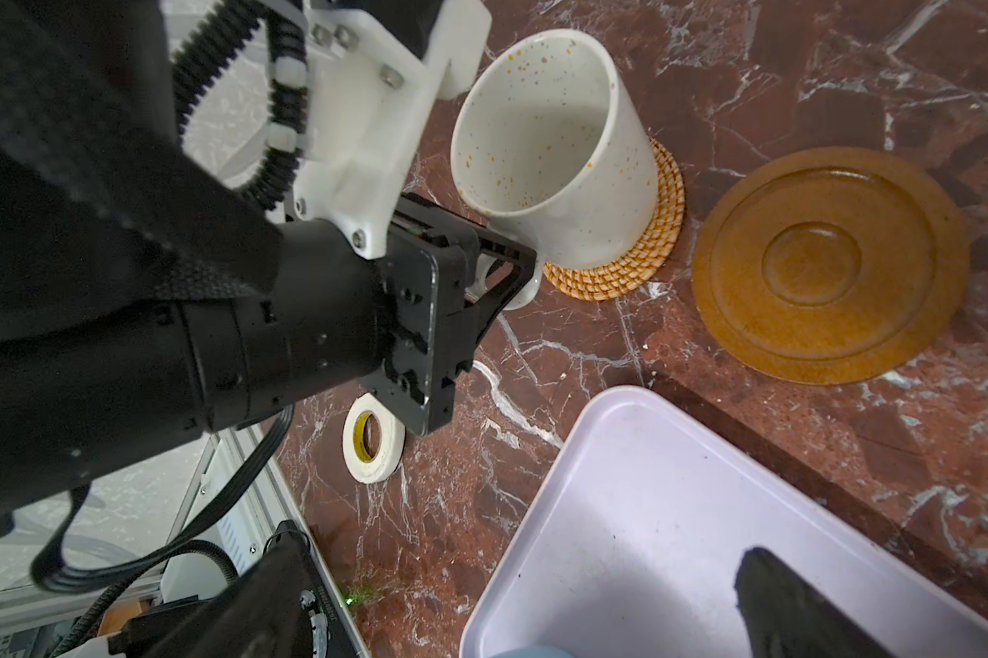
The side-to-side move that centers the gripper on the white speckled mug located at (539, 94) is 18 mm right.
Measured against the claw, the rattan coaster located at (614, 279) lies right.
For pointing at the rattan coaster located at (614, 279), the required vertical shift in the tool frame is down.
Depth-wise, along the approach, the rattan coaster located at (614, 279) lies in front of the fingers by 196 mm.
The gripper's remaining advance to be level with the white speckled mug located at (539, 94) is 204 mm.
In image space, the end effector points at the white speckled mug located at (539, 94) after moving up.
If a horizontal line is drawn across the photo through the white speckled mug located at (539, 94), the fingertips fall below it.
